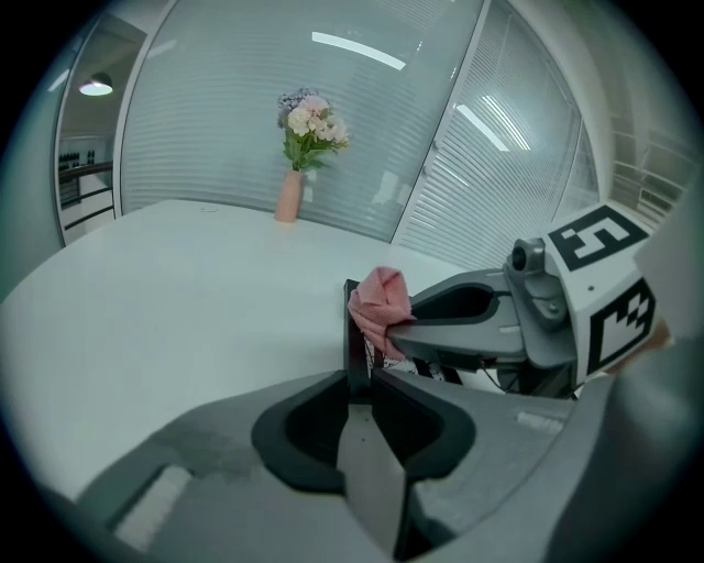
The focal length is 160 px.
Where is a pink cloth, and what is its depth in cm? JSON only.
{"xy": [380, 304], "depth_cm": 12.5}
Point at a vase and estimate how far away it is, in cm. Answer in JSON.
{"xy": [289, 198], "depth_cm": 36.4}
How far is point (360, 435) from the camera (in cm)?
8.4
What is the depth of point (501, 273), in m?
0.12
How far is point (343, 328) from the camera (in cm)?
16.2
